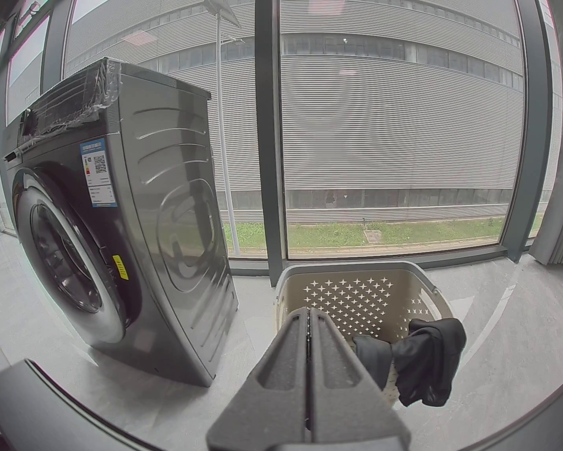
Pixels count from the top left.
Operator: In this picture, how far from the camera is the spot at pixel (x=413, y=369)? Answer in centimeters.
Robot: Close to 30.5cm.
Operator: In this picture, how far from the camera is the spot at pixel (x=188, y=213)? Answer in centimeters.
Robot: Close to 49.4cm.
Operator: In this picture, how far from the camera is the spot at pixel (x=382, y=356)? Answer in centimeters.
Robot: Close to 30.7cm.
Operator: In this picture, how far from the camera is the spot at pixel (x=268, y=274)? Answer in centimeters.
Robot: Close to 104.5cm.
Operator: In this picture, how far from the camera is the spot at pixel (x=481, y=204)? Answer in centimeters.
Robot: Close to 83.9cm.
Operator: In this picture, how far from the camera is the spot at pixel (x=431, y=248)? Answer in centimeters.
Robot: Close to 98.9cm.
